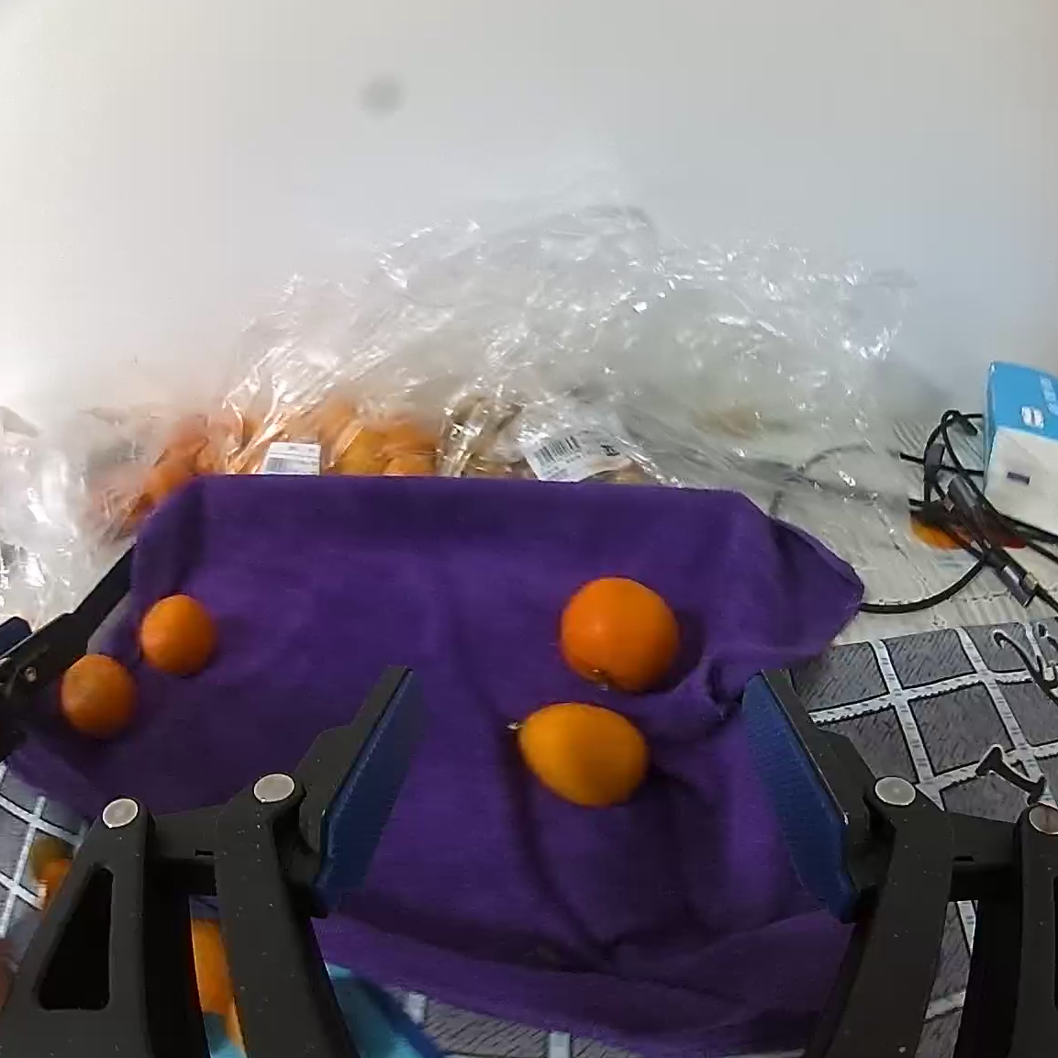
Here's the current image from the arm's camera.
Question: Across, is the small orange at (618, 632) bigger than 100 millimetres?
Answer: No.

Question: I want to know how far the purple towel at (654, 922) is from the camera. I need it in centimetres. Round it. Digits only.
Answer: 13

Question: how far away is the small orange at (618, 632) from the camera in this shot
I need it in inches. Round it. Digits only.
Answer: 7

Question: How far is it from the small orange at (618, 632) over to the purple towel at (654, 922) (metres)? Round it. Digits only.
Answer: 0.09

